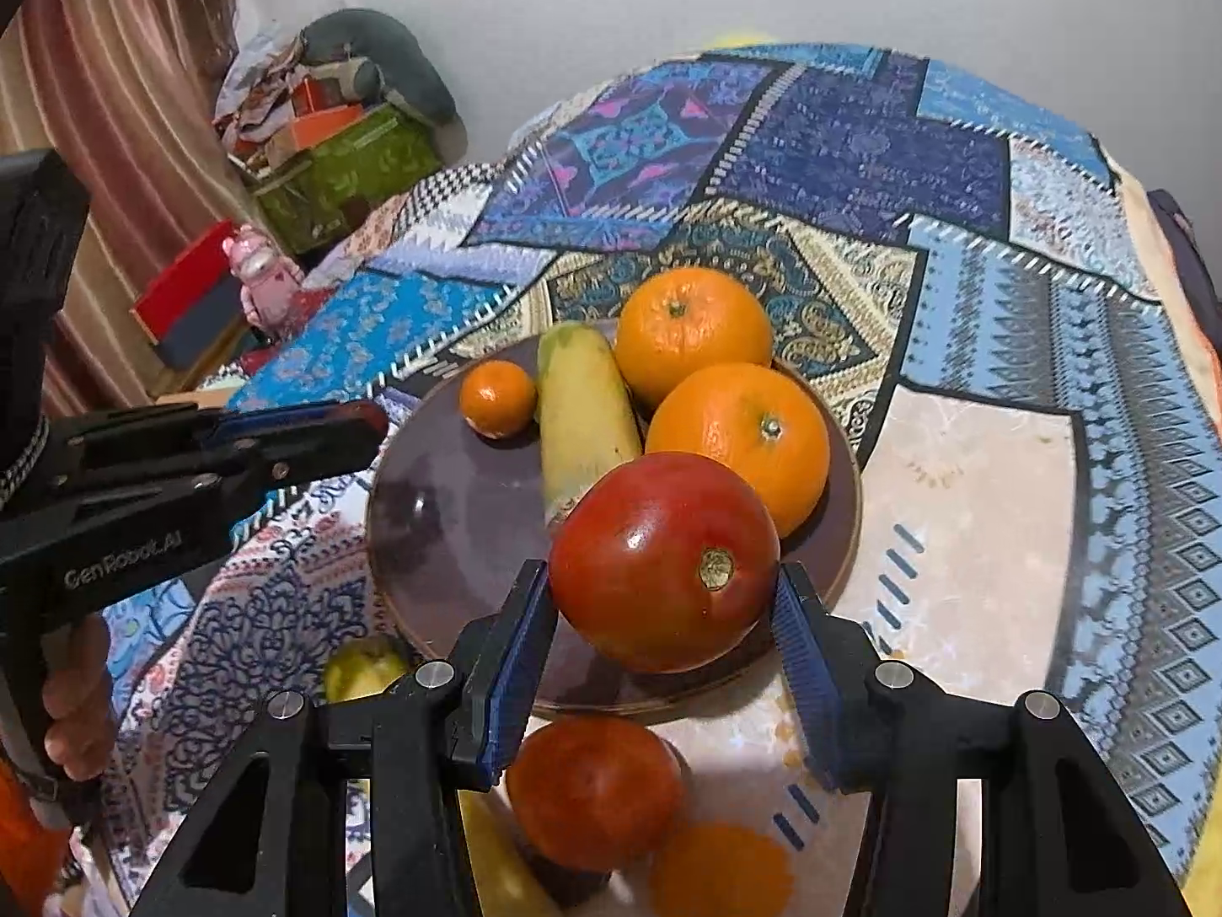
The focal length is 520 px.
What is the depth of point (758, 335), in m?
0.202
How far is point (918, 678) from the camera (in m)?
0.069
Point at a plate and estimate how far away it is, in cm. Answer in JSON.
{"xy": [456, 501], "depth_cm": 20.7}
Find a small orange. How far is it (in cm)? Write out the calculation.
Pixel: (690, 318)
Opposite edges: (615, 356), (758, 302)
Apparent size = sqrt((758 - 615)^2 + (356 - 302)^2) = 153 px
True size ≈ 6.3 cm
Distance = focal length * true size / apparent size = 520 * 6.3 / 153 = 21.4 cm
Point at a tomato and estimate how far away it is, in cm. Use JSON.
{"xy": [662, 565], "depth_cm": 9.5}
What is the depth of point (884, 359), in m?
0.238
